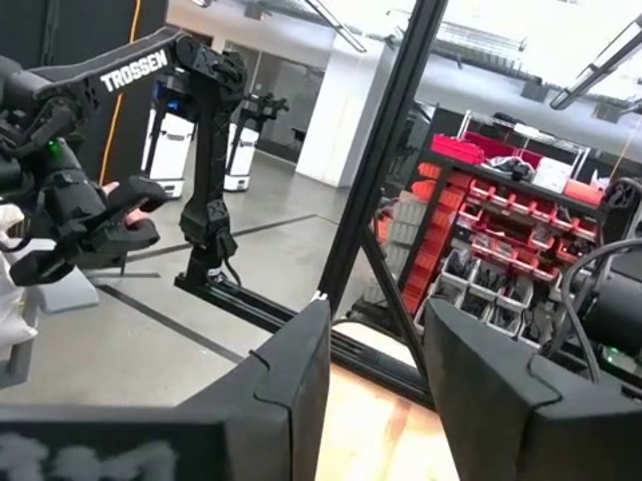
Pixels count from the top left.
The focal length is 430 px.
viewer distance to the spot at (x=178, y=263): 267 centimetres
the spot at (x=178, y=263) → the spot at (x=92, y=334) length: 91 centimetres
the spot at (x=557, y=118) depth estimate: 427 centimetres
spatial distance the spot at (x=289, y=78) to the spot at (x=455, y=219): 358 centimetres
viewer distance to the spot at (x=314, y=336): 8 centimetres
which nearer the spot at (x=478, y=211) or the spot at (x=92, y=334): the spot at (x=92, y=334)
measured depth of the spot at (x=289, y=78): 512 centimetres
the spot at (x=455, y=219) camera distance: 223 centimetres
